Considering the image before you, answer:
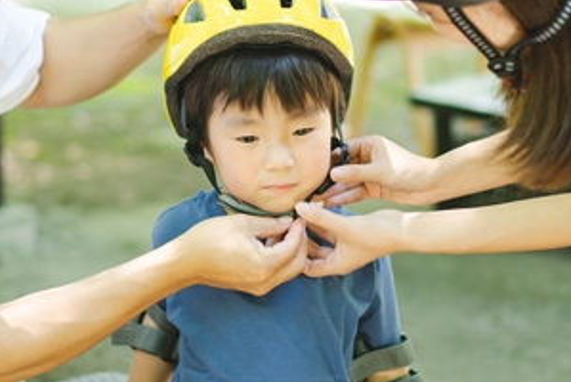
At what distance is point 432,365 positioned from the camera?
5.24 meters

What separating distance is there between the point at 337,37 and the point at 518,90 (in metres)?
0.45

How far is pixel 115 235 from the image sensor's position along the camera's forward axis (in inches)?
256

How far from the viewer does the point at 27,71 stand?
314 cm

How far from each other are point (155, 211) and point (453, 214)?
4587 millimetres

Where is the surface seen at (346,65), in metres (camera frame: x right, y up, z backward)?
(0.11, 0.22, -2.60)

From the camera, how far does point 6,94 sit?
10.3 ft

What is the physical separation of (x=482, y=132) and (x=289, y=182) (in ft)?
12.9

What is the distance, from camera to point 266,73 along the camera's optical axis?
2494mm

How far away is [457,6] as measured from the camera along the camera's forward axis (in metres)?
2.17

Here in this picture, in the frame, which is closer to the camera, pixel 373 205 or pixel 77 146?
pixel 373 205

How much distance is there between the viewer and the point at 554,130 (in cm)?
217

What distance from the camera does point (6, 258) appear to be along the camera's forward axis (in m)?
6.01

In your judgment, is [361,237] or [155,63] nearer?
[361,237]

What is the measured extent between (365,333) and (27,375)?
24.1 inches

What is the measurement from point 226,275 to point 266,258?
79 millimetres

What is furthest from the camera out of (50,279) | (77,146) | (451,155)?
(77,146)

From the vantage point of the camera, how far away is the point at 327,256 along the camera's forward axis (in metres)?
2.52

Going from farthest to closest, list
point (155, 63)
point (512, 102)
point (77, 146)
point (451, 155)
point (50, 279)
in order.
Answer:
point (155, 63) > point (77, 146) > point (50, 279) > point (451, 155) > point (512, 102)

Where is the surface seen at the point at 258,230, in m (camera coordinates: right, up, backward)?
(-0.05, -0.07, -2.51)

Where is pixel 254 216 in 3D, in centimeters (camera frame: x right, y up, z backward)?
(-5, -4, -255)

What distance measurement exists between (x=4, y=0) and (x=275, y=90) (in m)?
0.93

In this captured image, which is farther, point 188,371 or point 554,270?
point 554,270
